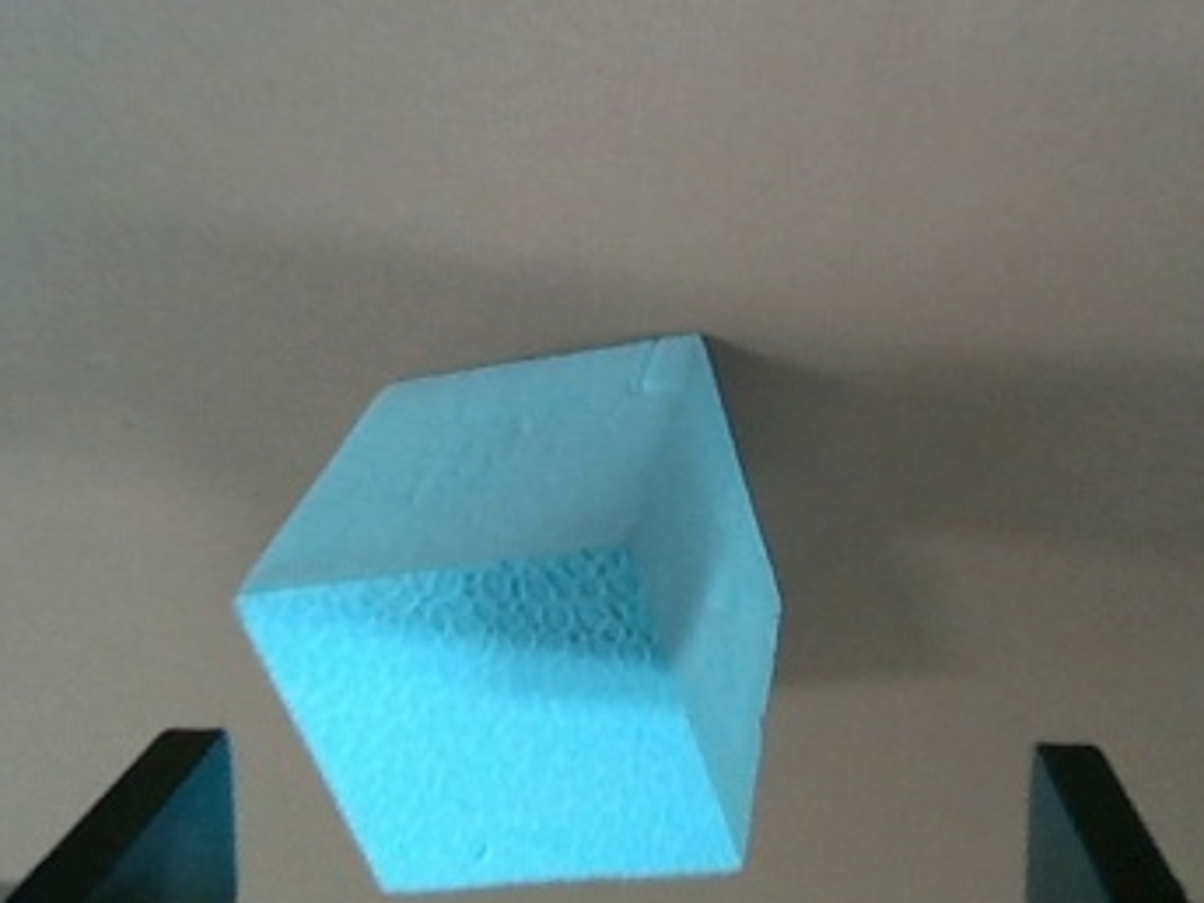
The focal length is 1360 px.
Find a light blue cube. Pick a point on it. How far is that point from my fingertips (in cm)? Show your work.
Where the fingertips would meet: pixel (632, 808), depth ~ 16.4 cm
Light blue cube: pixel (530, 649), depth ~ 18.4 cm
Forward = object depth - fingertip depth = 18.4 - 16.4 = 2.0 cm
Right of the fingertips ~ -1.5 cm
Down from the fingertips ~ -1.4 cm
Straight-line distance = sqrt(forward**2 + right**2 + down**2) = sqrt(2.0**2 + (-1.5)**2 + (-1.4)**2) = 2.9 cm
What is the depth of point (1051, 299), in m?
0.22
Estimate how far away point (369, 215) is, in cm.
22.7
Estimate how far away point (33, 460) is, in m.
0.26
